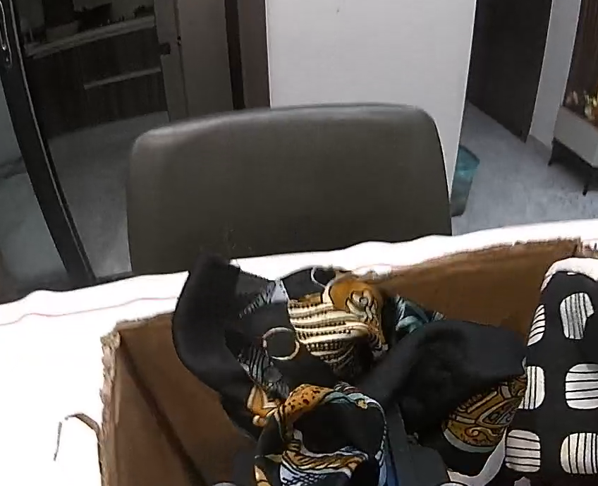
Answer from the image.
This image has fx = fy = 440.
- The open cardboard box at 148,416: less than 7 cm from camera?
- Nope.
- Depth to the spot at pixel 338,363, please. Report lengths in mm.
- Its depth is about 104 mm.
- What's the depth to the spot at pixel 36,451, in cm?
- Its depth is about 26 cm.
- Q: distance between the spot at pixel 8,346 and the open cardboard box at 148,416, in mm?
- That's roughly 294 mm.
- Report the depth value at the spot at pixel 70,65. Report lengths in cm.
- About 260 cm.
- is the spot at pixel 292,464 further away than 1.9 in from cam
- Yep.
